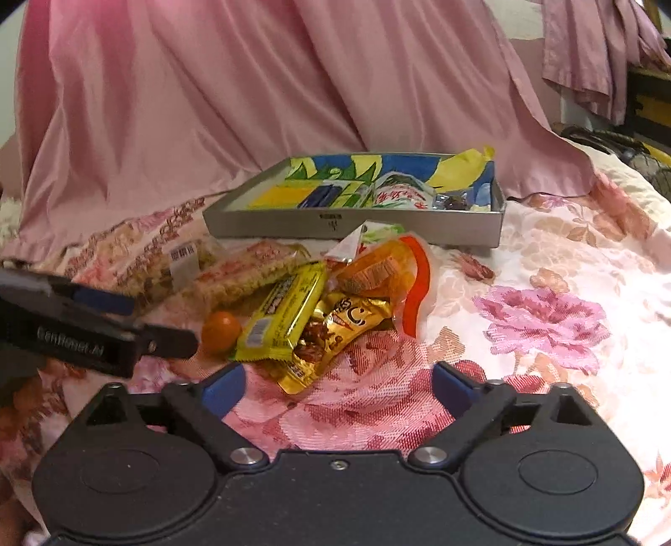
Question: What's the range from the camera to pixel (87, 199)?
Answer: Depth: 19.8 in.

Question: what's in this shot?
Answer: A black gripper faces a pile of packaged snacks and a small orange item on a floral bedspread, with a shallow grey box behind them and pink curtains in the background.

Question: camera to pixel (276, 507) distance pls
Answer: Depth: 1.7 in.

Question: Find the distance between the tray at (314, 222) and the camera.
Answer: Depth: 12.5 in.

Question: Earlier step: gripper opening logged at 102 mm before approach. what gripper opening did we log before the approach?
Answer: 102 mm

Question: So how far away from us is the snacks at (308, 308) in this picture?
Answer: Roughly 9.1 in from the viewpoint.

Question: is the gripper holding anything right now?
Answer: No, it's empty.

